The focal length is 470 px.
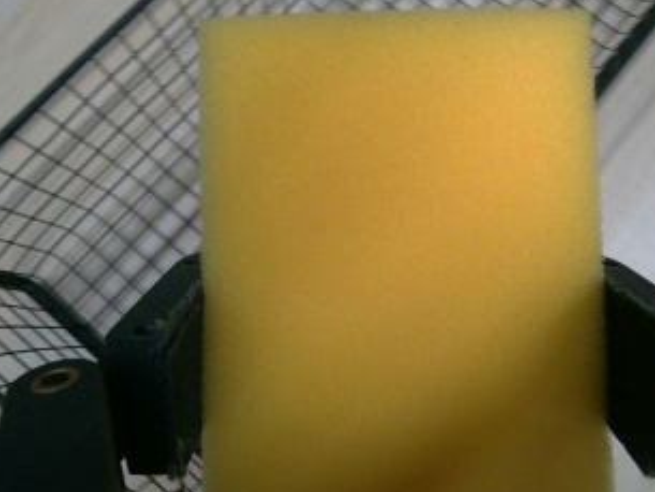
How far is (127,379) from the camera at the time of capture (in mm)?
67

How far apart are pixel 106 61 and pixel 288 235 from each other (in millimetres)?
225

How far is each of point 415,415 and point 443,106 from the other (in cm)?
5.0

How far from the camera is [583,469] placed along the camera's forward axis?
7.6 cm

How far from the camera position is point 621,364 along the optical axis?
0.245 ft

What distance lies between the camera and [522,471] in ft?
0.247

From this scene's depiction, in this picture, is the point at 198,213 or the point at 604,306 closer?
the point at 604,306

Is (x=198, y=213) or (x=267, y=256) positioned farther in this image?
(x=198, y=213)

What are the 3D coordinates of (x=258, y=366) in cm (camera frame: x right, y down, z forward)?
(-1.1, 2.0, 7.7)

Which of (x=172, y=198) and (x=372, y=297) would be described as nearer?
(x=372, y=297)

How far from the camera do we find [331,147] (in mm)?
74

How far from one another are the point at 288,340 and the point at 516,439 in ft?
0.134

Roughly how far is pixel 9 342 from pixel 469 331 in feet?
0.755

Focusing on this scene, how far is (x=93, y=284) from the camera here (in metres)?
0.227

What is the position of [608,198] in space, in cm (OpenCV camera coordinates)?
(14.0, -2.4, 22.4)

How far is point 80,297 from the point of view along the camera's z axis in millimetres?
226

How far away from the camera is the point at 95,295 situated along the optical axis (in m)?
0.226

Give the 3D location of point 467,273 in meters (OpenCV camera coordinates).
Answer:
(0.023, 0.004, 0.074)

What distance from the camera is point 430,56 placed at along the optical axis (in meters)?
0.072

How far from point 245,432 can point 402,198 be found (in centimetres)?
4.6

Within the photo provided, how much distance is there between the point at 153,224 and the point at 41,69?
10.6cm
